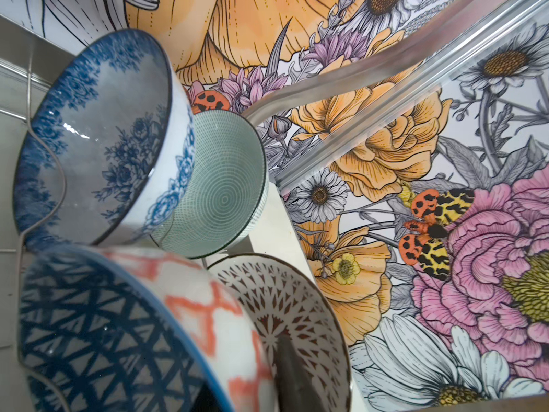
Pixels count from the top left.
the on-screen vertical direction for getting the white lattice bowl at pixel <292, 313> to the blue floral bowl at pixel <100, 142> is up
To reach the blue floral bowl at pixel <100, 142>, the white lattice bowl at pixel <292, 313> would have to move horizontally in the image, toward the left.
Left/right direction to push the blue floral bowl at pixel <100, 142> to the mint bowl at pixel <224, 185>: right.
